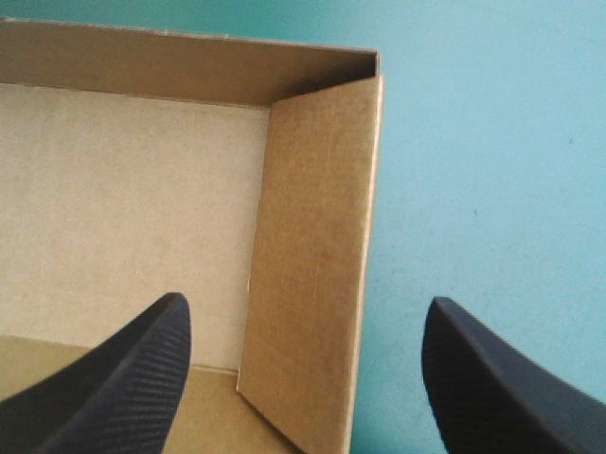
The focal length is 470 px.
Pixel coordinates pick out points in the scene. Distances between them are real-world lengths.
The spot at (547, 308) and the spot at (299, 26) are 271 millimetres apart.
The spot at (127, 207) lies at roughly 341 millimetres from the camera.
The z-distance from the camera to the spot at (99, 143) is 349 millimetres.
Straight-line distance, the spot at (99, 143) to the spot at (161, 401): 289 millimetres.
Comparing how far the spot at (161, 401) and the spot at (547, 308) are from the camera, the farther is the spot at (547, 308).
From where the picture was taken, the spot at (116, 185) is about 344 millimetres away.
